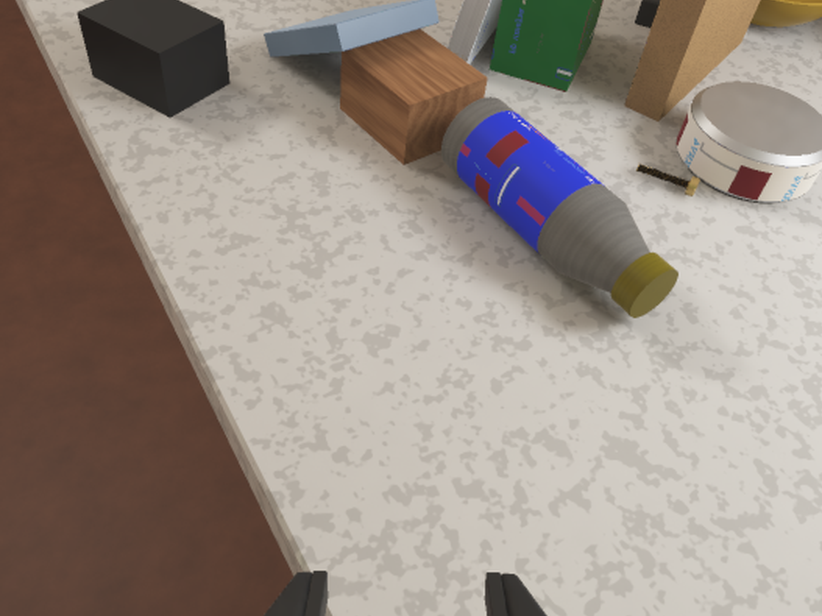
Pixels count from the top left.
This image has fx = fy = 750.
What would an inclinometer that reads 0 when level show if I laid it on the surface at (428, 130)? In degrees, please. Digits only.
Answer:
90
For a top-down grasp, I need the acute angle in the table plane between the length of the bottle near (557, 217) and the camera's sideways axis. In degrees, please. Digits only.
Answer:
56
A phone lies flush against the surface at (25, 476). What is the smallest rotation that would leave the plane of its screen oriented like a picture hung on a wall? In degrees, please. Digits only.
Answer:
90
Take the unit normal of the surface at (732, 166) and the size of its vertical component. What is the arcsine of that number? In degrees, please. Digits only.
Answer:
0
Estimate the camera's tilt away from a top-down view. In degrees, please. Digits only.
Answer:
42
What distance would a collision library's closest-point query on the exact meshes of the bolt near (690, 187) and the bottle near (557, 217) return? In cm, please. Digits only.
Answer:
6.3
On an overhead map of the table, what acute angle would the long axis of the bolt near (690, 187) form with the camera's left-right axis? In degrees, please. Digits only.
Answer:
27
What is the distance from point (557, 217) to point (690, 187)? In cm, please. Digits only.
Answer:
12.2
